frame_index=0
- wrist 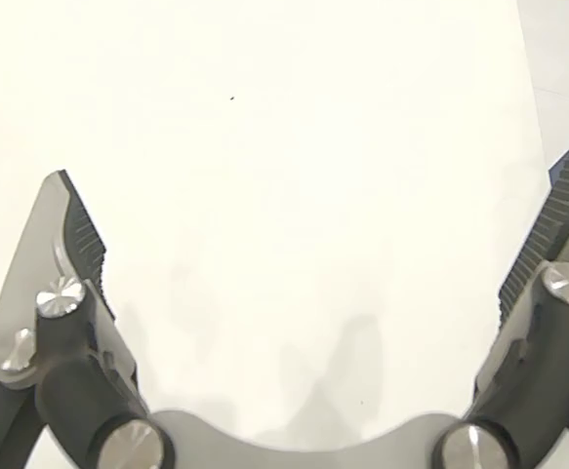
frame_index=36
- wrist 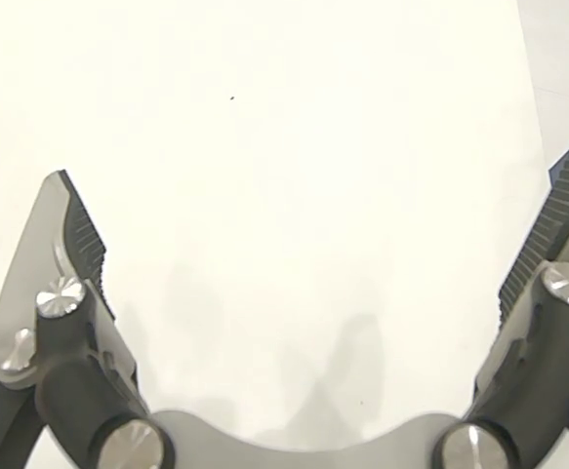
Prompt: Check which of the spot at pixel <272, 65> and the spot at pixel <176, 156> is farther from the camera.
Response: the spot at pixel <272, 65>

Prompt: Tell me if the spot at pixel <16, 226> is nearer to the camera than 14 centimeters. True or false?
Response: false

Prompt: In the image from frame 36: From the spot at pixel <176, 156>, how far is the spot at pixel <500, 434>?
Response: 25.6 centimeters

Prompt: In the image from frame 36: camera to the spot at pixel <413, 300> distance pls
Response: 26.9 centimeters

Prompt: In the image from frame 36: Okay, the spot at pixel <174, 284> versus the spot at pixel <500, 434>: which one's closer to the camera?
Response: the spot at pixel <500, 434>

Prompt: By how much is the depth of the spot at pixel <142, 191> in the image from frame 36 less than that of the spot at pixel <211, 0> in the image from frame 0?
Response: 8.4 centimeters

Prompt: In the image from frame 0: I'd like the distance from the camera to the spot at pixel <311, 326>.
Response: 25.7 centimeters

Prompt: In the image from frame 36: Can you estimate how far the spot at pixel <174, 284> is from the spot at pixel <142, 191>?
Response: 6.2 centimeters

